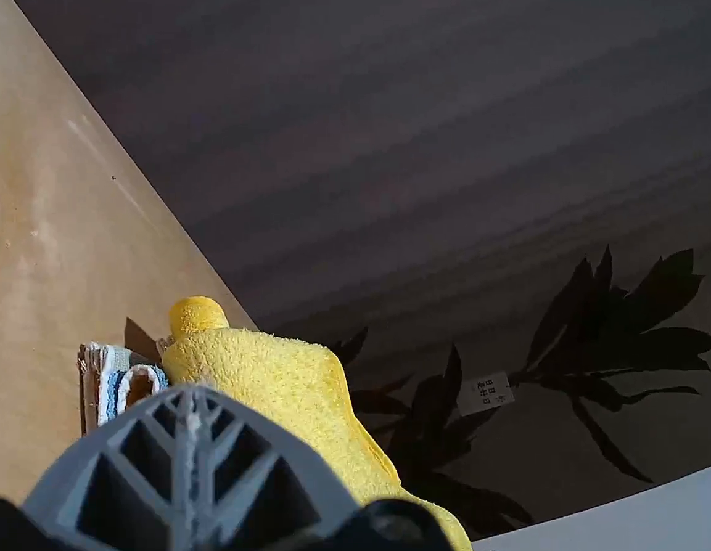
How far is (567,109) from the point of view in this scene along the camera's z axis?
1.24m

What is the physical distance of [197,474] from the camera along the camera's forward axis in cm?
9.5

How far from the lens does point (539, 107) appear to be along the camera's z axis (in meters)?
1.22

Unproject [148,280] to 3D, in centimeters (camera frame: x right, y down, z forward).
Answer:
(-14.0, 0.5, 40.6)

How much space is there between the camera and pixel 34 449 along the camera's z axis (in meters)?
0.23

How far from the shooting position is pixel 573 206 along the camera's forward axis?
4.837 ft

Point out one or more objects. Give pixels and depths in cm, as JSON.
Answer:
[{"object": "yellow towel", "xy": [279, 389], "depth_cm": 33.4}]

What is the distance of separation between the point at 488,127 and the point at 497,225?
11.69 inches

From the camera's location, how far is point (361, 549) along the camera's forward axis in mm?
75

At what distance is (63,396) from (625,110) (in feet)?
4.28

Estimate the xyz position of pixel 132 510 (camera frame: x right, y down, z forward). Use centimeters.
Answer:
(-3.2, 3.6, 8.6)

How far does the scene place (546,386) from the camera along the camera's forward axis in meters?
1.50

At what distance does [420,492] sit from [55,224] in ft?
4.36

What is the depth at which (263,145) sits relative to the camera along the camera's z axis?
111.7cm

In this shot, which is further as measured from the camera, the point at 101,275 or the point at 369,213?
the point at 369,213

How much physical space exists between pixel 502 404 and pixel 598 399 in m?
0.23

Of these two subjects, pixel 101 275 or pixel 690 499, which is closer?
pixel 101 275

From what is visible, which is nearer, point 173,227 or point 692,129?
point 173,227
